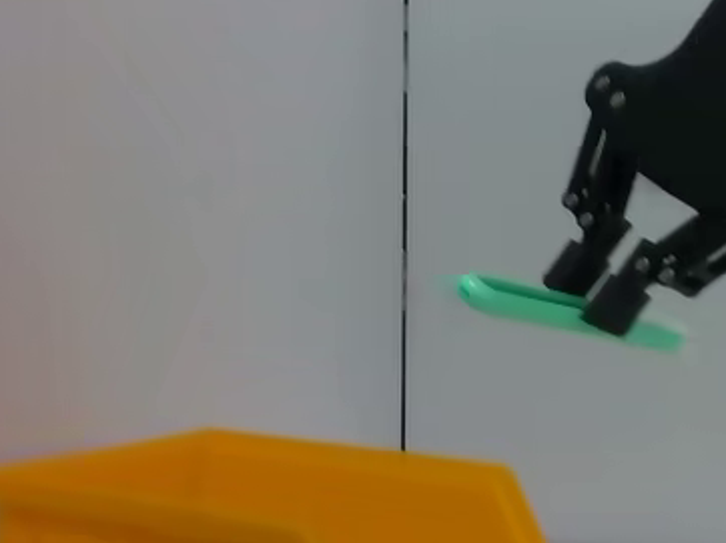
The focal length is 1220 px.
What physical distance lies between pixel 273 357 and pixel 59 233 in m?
0.196

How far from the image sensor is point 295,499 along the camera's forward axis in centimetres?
58.6

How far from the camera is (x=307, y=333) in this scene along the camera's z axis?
2.668 feet

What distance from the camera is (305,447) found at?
23.01 inches

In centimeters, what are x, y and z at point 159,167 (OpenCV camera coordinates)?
(-11.3, -5.8, 69.1)

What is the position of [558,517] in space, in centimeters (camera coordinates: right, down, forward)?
(13.8, 17.5, 86.1)

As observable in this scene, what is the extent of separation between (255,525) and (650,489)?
1.522ft

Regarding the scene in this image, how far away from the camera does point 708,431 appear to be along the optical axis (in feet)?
2.651

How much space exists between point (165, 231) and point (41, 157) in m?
0.097

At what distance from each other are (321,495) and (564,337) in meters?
0.325

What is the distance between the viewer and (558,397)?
0.858m

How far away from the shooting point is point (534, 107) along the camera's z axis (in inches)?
33.73

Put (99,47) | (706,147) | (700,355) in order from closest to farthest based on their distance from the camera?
(706,147) < (99,47) < (700,355)

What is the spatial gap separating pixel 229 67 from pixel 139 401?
0.682 ft

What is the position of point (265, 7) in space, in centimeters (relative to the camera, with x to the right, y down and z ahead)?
(-6.1, -16.6, 77.1)

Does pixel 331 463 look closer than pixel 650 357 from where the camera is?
Yes

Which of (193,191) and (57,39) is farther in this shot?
(193,191)

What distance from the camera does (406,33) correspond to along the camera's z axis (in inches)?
35.58

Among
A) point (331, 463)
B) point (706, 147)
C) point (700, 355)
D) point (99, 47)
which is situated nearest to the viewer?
point (706, 147)

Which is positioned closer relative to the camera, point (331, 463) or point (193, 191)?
point (331, 463)

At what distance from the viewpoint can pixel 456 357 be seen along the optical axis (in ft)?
2.936

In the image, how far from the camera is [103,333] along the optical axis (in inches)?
25.81

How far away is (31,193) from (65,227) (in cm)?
2.7
